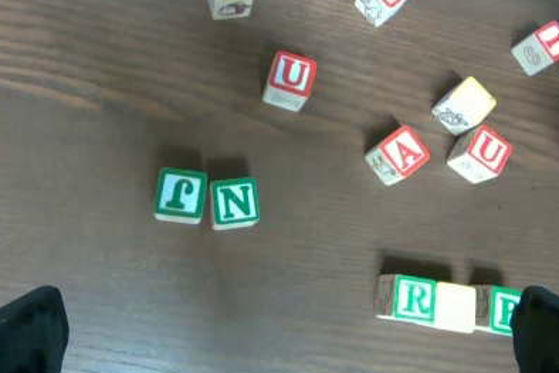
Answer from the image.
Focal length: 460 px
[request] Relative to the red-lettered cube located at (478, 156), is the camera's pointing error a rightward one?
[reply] no
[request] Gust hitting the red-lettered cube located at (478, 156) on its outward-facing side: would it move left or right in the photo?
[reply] left
